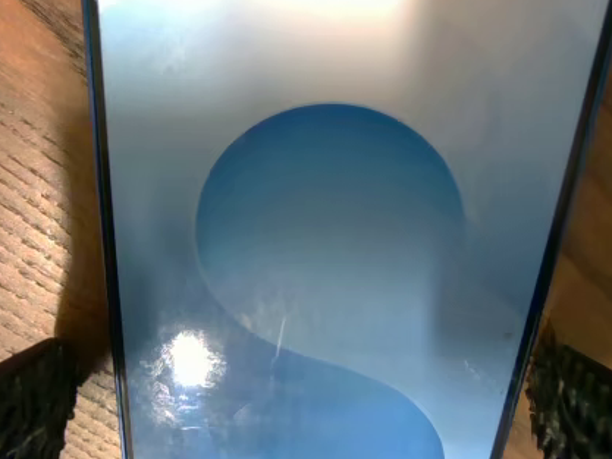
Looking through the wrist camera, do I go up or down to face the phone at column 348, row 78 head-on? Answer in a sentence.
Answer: Camera frame says up.
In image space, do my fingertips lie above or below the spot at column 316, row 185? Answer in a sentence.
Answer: In the image, the fingertips are below the spot at column 316, row 185.
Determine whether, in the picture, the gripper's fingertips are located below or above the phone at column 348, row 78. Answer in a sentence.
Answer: In the picture, the gripper's fingertips are below the phone at column 348, row 78.
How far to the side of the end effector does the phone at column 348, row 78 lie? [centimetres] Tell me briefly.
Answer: Roughly 0.7 centimeters right for the phone at column 348, row 78.
